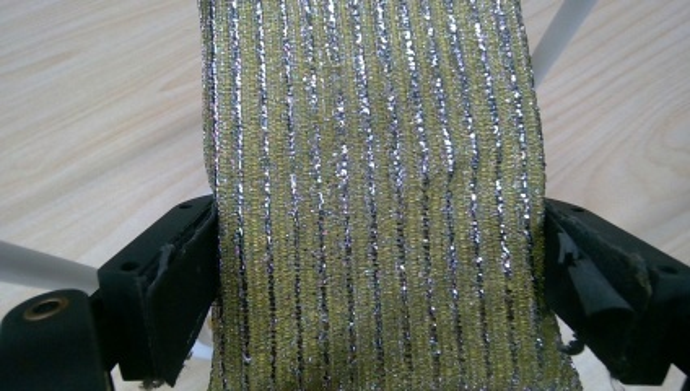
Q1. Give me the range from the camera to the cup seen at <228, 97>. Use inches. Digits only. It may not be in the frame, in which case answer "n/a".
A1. n/a

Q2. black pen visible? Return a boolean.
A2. False

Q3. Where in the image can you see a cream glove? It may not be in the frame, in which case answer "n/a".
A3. n/a

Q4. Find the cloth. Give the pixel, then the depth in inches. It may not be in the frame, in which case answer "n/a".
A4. <366, 123>, 3 inches

